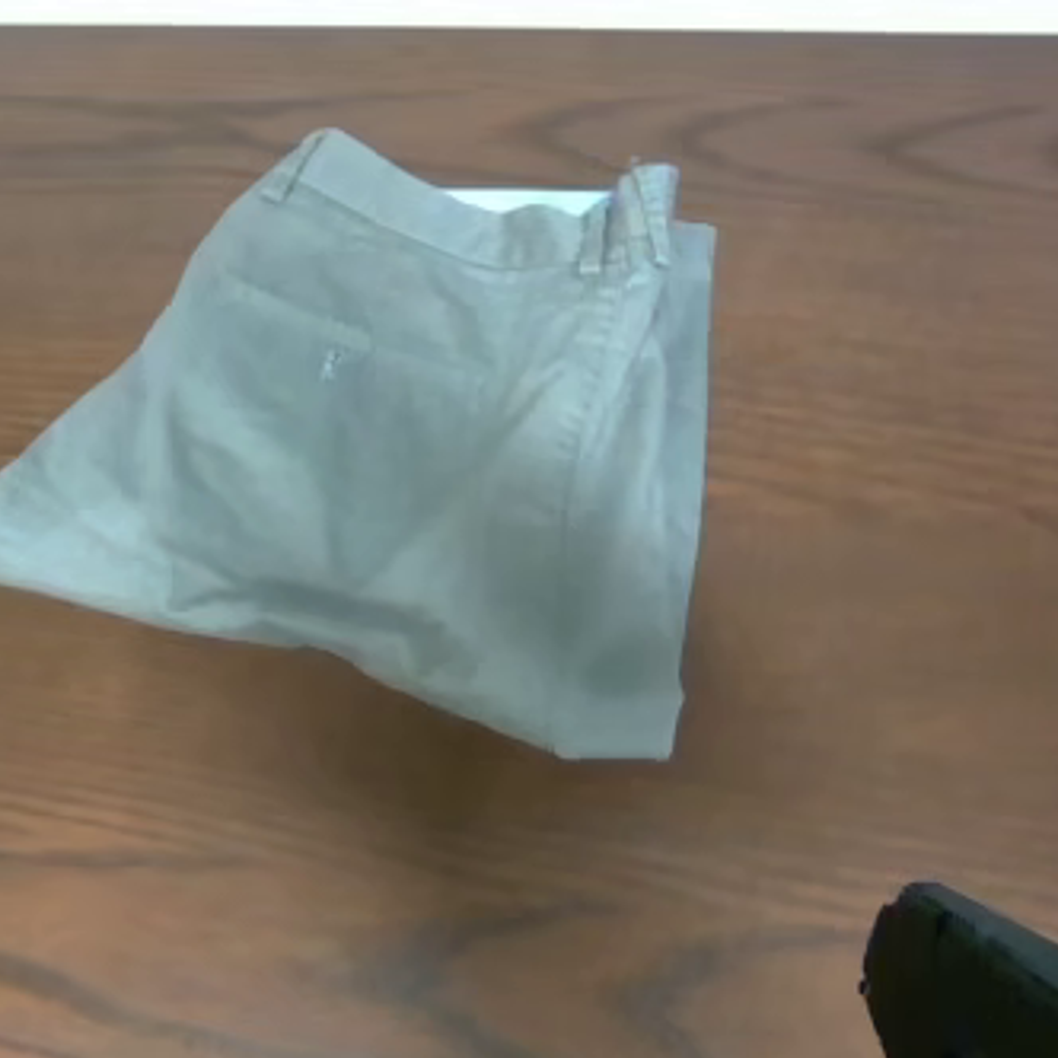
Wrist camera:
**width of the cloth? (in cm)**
29.2 cm

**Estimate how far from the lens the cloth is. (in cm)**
45.6 cm

